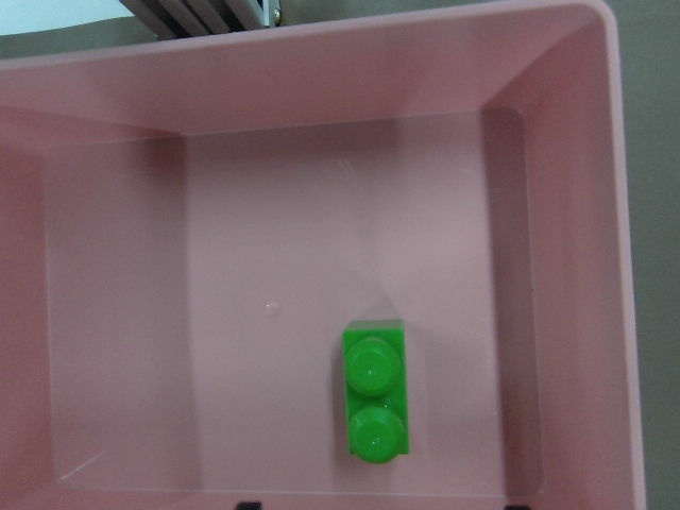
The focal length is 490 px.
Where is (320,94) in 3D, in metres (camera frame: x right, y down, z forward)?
(-0.011, -0.082, 0.253)

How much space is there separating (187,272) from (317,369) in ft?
0.327

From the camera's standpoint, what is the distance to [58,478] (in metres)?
0.313

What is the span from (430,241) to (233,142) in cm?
13.4

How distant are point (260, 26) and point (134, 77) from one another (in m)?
0.083

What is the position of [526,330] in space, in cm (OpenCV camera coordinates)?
(10.4, 4.4, 27.7)

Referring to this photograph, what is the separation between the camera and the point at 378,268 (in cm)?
28.8

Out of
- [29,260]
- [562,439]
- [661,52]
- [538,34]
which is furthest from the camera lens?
[29,260]

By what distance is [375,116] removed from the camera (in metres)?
0.286

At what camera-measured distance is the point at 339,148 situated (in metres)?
0.293

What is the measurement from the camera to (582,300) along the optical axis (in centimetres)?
21.3

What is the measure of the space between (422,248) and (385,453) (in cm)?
11.5

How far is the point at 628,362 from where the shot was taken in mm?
176

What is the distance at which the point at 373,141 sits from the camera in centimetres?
29.0

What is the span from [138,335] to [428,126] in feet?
0.716

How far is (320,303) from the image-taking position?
29.3cm

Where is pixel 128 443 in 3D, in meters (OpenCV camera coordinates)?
(-0.133, 0.119, 0.307)

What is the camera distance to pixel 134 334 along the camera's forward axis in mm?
308

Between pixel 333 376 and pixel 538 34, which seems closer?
pixel 538 34

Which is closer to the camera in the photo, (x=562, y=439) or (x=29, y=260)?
(x=562, y=439)

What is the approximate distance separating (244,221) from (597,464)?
0.220 meters

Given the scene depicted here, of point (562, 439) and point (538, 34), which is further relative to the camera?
point (562, 439)

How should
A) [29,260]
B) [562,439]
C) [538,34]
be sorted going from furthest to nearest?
[29,260] → [562,439] → [538,34]
